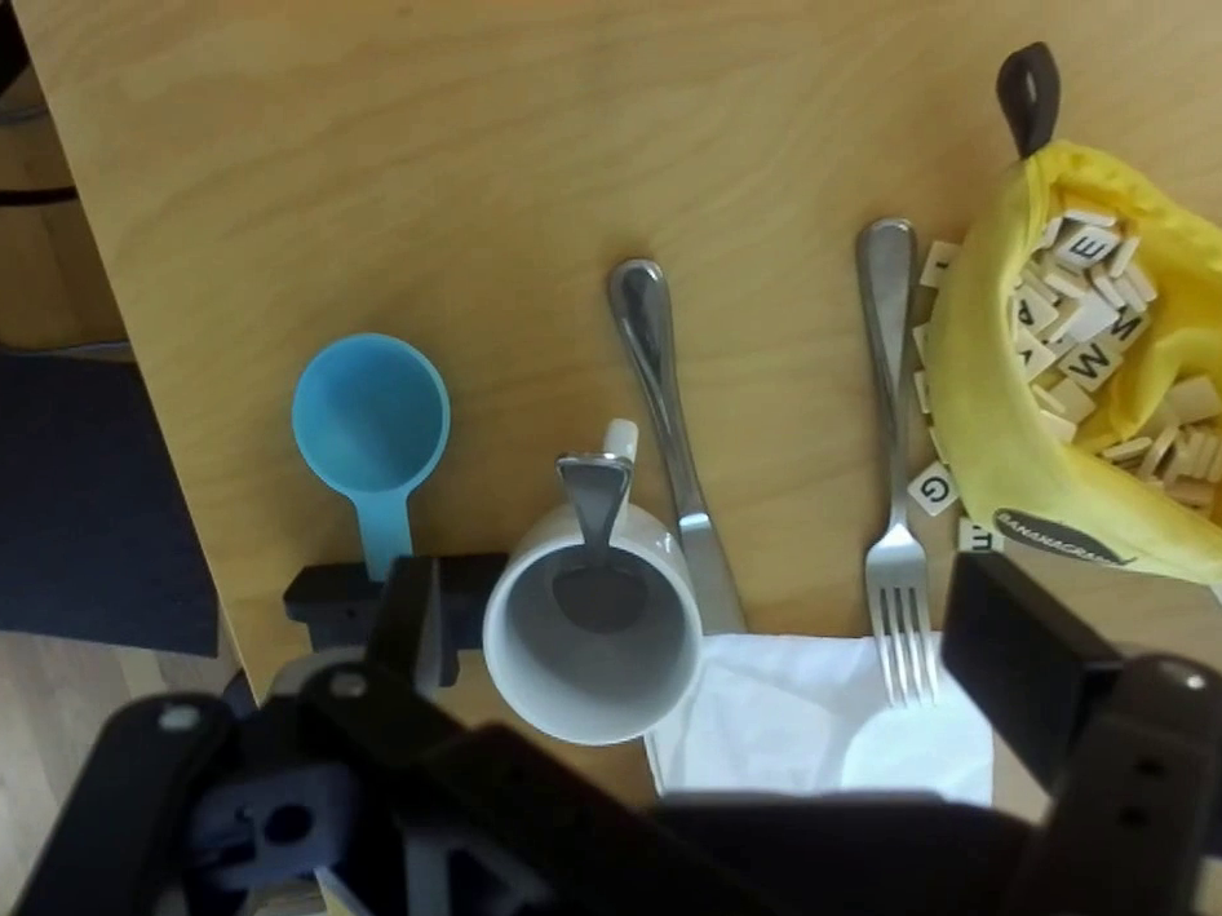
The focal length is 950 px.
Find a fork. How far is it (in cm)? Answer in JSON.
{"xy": [894, 566], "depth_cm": 43.1}
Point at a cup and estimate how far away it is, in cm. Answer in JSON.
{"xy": [372, 402], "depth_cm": 44.8}
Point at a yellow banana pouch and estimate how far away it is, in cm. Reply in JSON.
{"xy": [1044, 492], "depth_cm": 38.0}
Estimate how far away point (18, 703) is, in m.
1.44
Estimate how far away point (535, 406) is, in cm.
44.3
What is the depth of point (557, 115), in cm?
41.5
